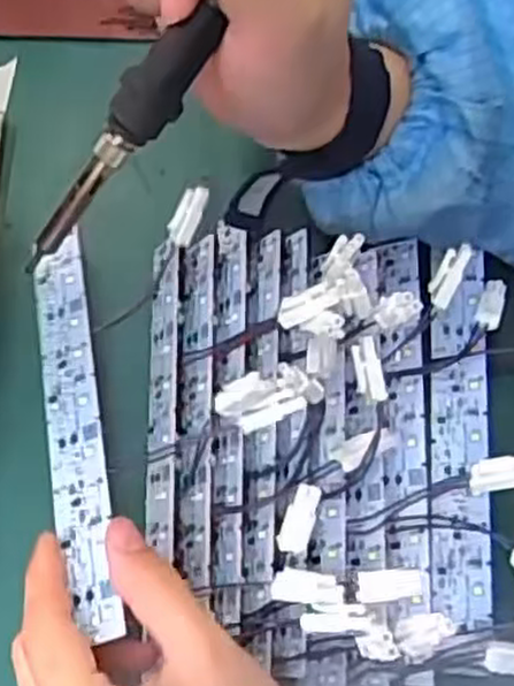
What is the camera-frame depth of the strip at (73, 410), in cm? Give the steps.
Edge pixels: (52, 254), (99, 644)
True span across the view ≈ 16.0 cm
Span in pixels = √((99 − 52)² + (644 − 254)²) = 393 px
Focal length ≈ 860 px
Depth = focal length × true span / span in pixels = 860 × 16.0 / 393 = 35.0 cm
